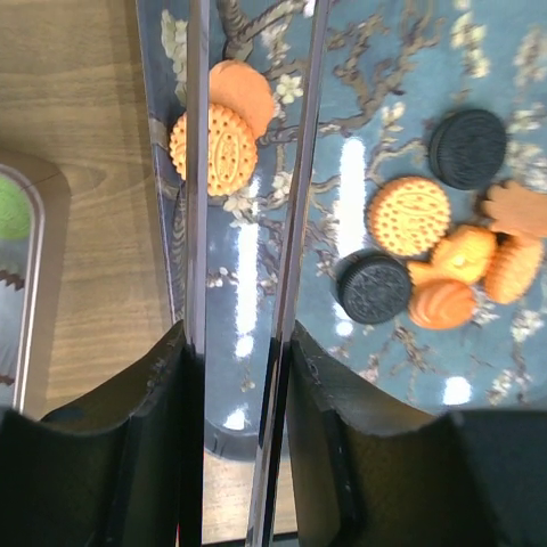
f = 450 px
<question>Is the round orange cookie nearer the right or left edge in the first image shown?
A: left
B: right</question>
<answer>B</answer>
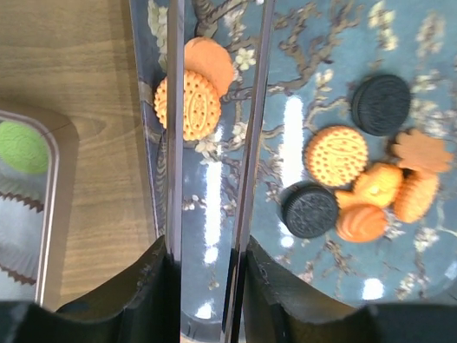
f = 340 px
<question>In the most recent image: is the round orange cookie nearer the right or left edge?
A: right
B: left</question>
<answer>A</answer>
